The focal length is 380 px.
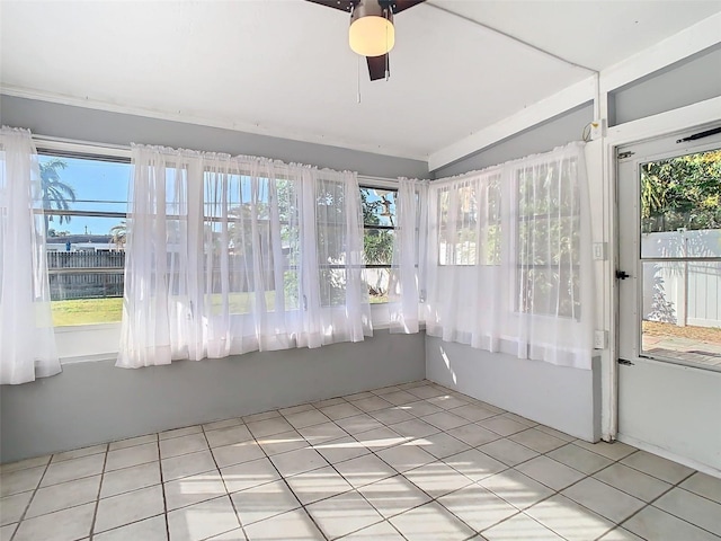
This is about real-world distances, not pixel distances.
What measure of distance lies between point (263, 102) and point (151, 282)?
164 cm

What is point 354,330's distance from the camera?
12.1ft

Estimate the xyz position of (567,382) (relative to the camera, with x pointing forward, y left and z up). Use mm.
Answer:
(2926, -1606, -871)

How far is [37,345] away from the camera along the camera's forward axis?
8.54 ft

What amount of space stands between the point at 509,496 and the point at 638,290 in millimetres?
1670

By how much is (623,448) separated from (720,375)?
2.62 ft

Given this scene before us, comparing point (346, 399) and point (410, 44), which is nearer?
point (410, 44)

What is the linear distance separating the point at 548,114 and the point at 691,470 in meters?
2.66

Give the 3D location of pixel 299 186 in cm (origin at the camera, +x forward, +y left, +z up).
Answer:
(348, 57, 78)

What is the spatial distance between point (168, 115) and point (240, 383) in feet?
7.65

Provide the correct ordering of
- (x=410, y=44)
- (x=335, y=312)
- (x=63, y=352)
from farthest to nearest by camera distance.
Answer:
(x=335, y=312), (x=63, y=352), (x=410, y=44)

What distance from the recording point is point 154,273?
2.88 m

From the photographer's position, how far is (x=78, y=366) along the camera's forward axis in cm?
276

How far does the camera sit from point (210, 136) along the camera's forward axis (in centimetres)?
323

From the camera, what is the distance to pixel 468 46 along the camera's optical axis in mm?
2338

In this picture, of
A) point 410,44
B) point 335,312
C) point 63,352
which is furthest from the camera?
point 335,312

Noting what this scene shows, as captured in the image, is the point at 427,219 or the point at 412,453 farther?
the point at 427,219

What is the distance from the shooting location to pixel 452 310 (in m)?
3.90

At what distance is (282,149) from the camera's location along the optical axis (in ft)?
11.6

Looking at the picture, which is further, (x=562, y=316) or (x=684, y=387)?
(x=562, y=316)

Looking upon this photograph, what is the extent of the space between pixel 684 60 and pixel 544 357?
2185 millimetres

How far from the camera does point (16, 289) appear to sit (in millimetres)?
2502

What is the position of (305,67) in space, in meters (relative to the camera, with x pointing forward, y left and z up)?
(2.50, 0.36, 1.35)
